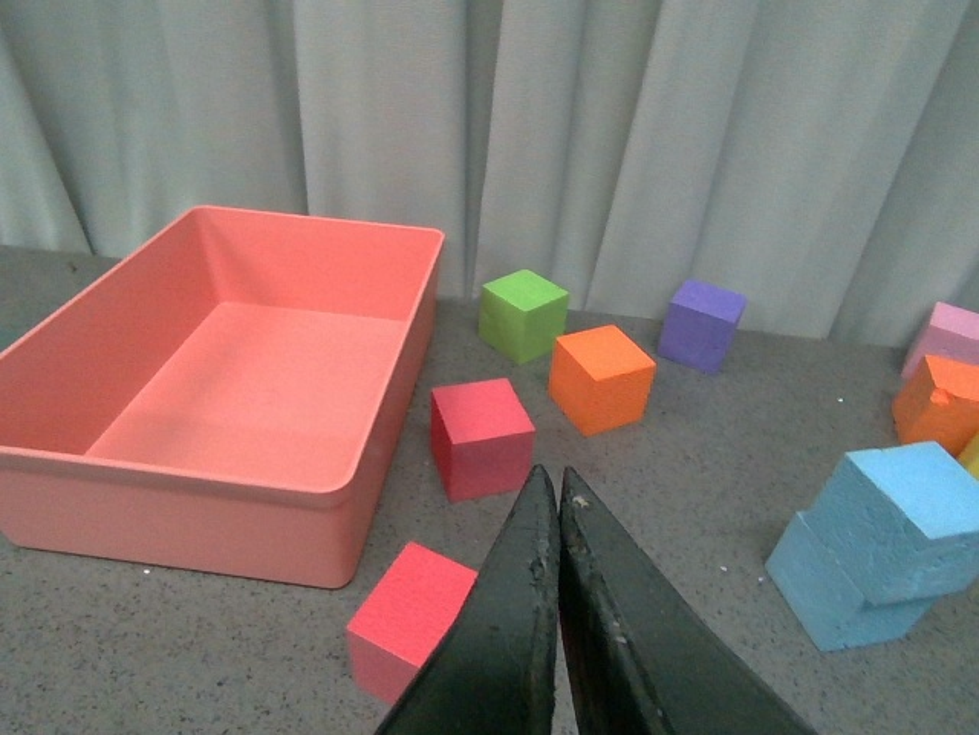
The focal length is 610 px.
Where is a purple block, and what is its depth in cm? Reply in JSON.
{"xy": [705, 313], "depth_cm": 56.2}
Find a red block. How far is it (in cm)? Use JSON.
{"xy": [416, 601], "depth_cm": 30.5}
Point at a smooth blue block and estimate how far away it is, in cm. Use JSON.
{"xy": [823, 597], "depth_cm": 35.6}
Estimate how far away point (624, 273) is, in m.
0.628
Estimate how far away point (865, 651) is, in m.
0.366
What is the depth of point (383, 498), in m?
0.436
